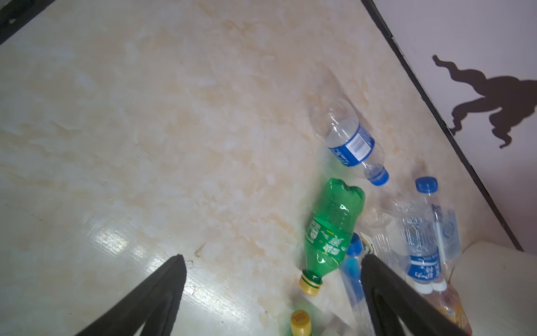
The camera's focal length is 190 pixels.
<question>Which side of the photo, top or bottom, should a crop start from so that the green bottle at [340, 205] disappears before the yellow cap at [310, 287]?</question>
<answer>Top.</answer>
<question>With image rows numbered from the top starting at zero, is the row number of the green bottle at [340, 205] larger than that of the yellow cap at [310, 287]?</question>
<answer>No.</answer>
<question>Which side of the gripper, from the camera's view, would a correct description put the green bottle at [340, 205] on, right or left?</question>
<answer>Right.</answer>
